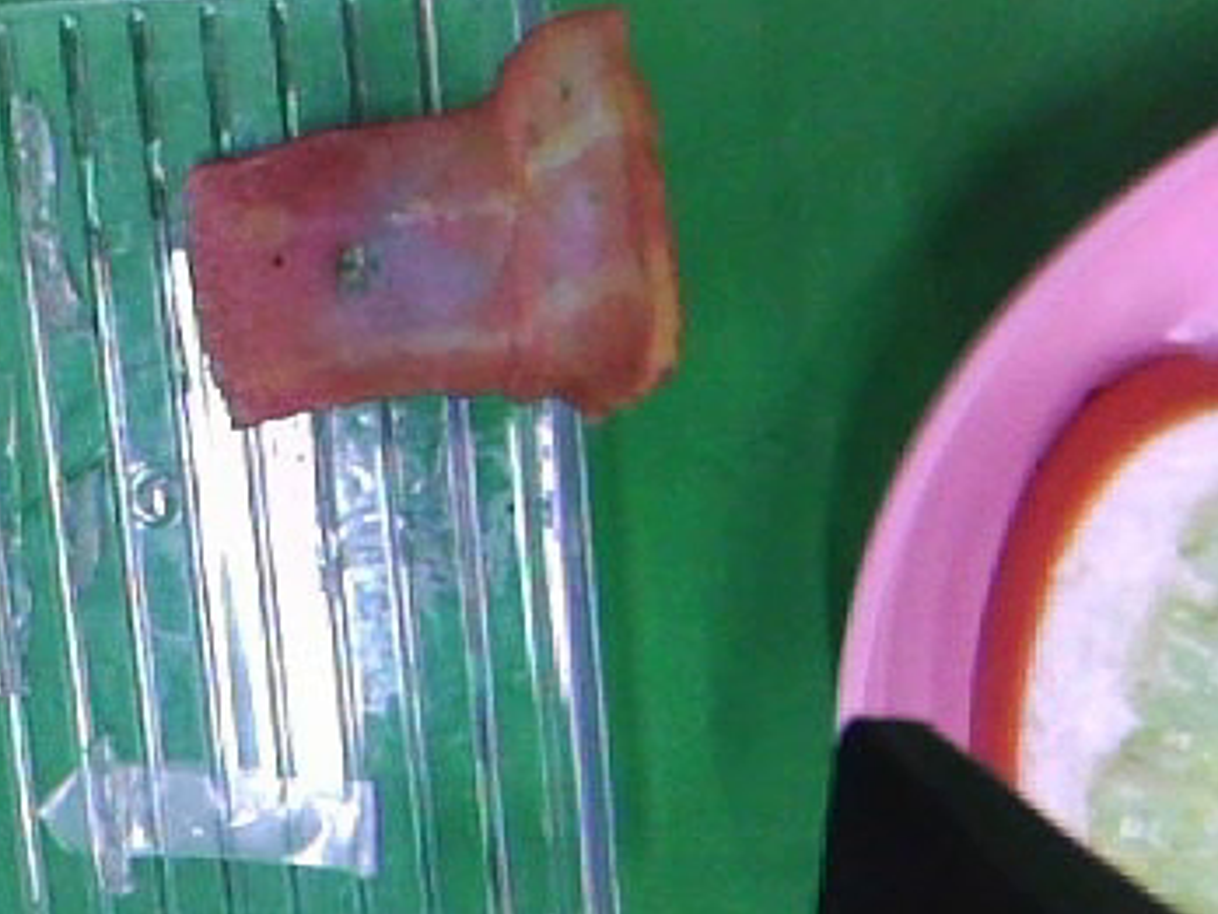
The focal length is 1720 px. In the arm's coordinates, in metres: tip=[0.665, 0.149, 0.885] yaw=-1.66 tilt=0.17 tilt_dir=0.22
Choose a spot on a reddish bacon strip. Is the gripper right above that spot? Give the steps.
Reddish bacon strip: at (481, 246)
Where the gripper would land: (416, 405)
Error right in the picture ≈ 0.010 m
Error up in the picture ≈ 0.026 m
Picture right, in the arm's axes = (cos(yaw), sin(yaw)) = (cos(-1.66), sin(-1.66)) = (-0.089, -0.996)
Picture up, in the arm's axes = (-sin(yaw), cos(yaw)) = (0.996, -0.089)
Move = error right × picture right + error up × picture up = 0.010 × (-0.089, -0.996) + 0.026 × (0.996, -0.089) = (0.025, -0.012) m
Target = tip + move = (0.665, 0.149) + (0.025, -0.012) = (0.690, 0.137) m
Distance to move = √(0.025² + (-0.012)²) = 0.028 m
Lined up (within 0.02 m)? 0.028 ≥ 0.02, so no
